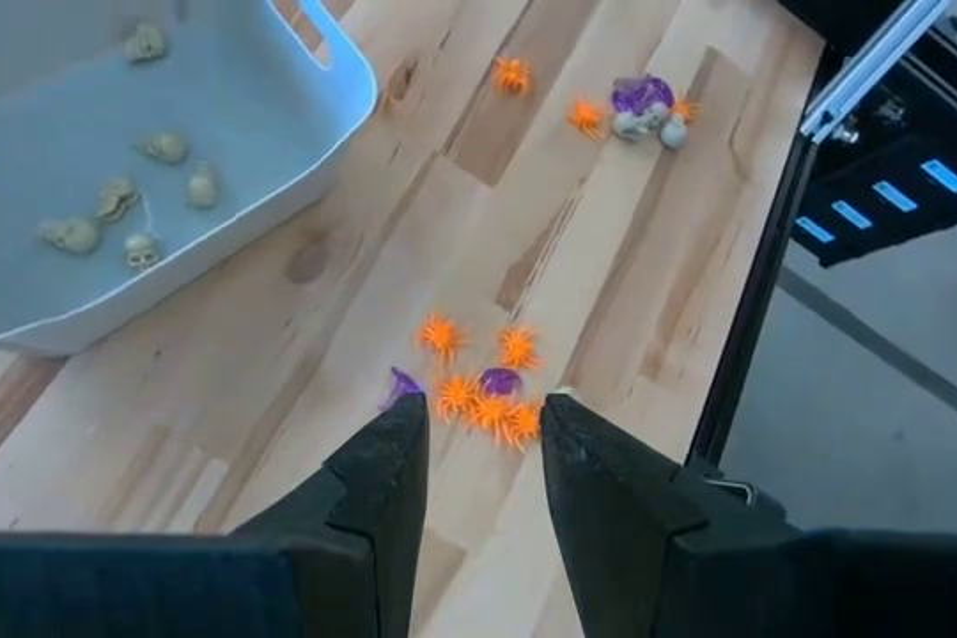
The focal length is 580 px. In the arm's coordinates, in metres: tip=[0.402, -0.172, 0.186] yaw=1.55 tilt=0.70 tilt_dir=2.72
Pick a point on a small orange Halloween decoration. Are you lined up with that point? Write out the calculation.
Small orange Halloween decoration: at (518, 339)
Spot straight below the gripper: (339, 466)
Gap right in the image ≈ 0.099 m
Gap up in the image ≈ 0.072 m
Image right, in the arm's axes = (cos(yaw), sin(yaw)) = (cos(1.55), sin(1.55)) = (0.021, 1.000)
Image up, in the arm's axes = (-sin(yaw), cos(yaw)) = (-1.000, 0.021)
Move = gap right · image right + gap up · image up = 0.099 · (0.021, 1.000) + 0.072 · (-1.000, 0.021) = (-0.070, 0.101) m
New position = tip + move = (0.402, -0.172) + (-0.070, 0.101) = (0.332, -0.071) m
Length of the move = √((-0.070)² + 0.101²) = 0.123 m
Lined up (within 0.02 m)? 0.123 ≥ 0.02, so no
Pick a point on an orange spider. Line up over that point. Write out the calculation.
Orange spider: at (514, 73)
Spot straight below the gripper: (339, 466)
Gap right in the image ≈ 0.100 m
Gap up in the image ≈ 0.248 m
Image right, in the arm's axes = (cos(yaw), sin(yaw)) = (cos(1.55), sin(1.55)) = (0.021, 1.000)
Image up, in the arm's axes = (-sin(yaw), cos(yaw)) = (-1.000, 0.021)
Move = gap right · image right + gap up · image up = 0.100 · (0.021, 1.000) + 0.248 · (-1.000, 0.021) = (-0.246, 0.105) m
New position = tip + move = (0.402, -0.172) + (-0.246, 0.105) = (0.156, -0.067) m
Length of the move = √((-0.246)² + 0.105²) = 0.267 m
Lined up already (within 0.02 m)? 0.267 ≥ 0.02, so no
